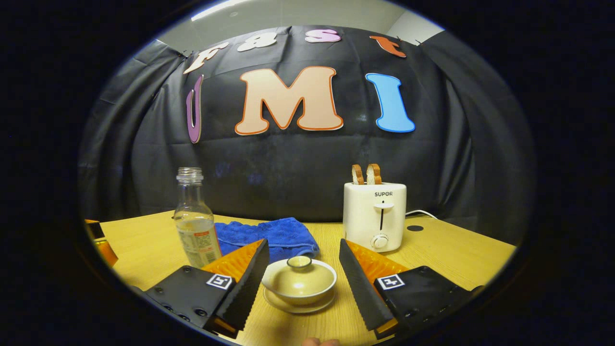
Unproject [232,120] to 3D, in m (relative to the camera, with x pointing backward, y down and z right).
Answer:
(-0.507, -0.252, -0.295)

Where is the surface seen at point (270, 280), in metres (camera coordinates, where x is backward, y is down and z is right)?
(-0.135, 0.137, -0.043)

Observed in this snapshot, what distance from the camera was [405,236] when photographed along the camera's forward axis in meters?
0.34

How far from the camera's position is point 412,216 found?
0.49m

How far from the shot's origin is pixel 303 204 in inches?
21.03

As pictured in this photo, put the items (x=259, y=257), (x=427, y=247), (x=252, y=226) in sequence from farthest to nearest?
(x=252, y=226) > (x=427, y=247) > (x=259, y=257)

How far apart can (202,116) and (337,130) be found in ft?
1.93

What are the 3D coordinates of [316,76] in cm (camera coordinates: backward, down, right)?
(-47.2, -44.2, 3.3)

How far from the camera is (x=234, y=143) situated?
51.6 cm

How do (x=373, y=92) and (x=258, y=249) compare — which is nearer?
(x=258, y=249)

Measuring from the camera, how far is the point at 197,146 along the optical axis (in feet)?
1.74

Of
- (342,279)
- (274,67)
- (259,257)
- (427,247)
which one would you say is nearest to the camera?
(259,257)

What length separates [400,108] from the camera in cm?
44.8

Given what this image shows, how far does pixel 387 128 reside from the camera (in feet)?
1.52

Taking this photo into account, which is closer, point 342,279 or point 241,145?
point 342,279

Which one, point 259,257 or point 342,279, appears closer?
point 259,257

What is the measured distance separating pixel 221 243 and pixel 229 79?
736 mm

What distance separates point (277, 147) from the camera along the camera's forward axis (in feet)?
1.66

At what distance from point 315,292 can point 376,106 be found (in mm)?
604

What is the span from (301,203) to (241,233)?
24.9cm

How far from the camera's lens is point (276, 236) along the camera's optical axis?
0.32m

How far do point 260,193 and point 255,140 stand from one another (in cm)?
22.1

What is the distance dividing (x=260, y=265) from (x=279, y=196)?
0.44m
